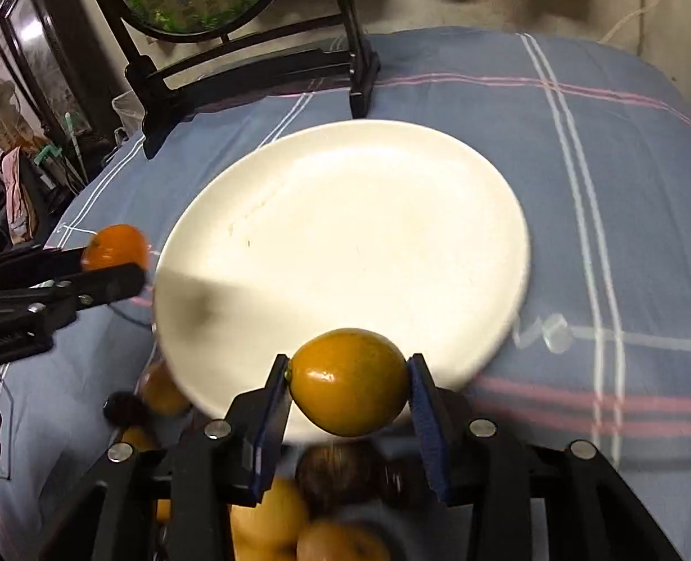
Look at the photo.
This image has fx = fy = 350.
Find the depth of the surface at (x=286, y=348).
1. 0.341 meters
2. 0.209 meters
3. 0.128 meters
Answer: 2
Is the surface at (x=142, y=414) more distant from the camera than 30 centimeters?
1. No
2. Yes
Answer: 1
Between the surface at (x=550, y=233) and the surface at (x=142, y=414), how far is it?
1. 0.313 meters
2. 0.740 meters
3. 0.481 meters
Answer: 1
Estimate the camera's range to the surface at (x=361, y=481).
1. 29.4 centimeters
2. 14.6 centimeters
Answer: 2
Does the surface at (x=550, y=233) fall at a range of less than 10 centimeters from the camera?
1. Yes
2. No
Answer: 2
